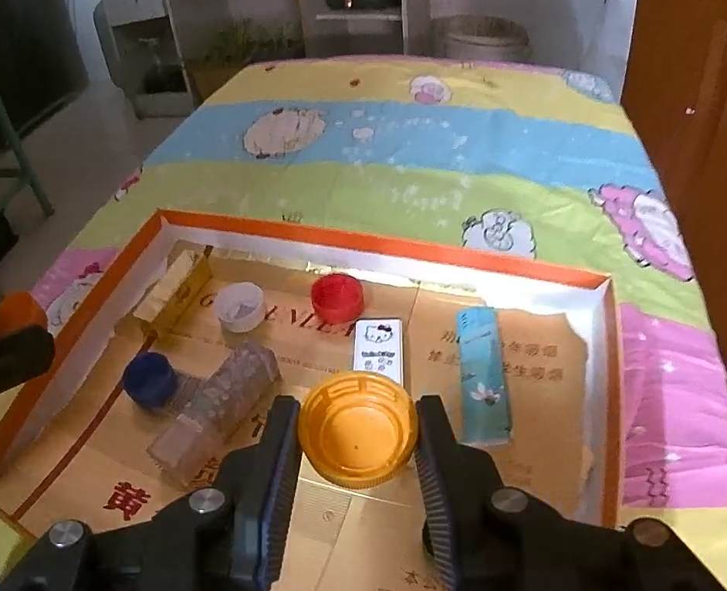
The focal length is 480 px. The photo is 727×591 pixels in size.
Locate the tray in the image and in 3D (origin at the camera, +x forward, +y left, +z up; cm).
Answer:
[387,255], at (27.9, -1.4, 2.4)

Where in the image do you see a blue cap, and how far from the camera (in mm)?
[150, 378], 238 mm

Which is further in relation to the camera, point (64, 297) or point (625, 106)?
point (625, 106)

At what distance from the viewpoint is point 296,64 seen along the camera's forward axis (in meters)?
0.587

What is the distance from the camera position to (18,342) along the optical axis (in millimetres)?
135

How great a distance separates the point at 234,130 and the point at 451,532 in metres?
0.472

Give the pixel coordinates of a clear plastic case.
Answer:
(218, 405)

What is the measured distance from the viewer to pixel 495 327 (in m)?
0.246

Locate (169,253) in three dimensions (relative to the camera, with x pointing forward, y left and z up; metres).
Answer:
(0.321, 0.140, 0.030)

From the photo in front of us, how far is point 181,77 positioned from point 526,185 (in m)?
1.709

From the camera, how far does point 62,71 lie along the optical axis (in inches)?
82.60

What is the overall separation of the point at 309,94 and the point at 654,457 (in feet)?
1.589

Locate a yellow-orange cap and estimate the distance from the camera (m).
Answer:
[356,429], 0.116 m

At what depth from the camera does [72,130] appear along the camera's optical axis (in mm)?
1832

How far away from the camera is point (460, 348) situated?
0.805 ft

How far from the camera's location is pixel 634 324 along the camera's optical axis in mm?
254

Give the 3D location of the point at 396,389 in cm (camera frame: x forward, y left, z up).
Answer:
(11.8, -0.8, -2.4)

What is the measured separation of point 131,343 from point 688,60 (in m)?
0.645

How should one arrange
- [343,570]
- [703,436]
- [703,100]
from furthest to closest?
[703,100]
[703,436]
[343,570]

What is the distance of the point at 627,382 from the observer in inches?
8.98

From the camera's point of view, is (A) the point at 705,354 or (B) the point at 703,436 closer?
(B) the point at 703,436
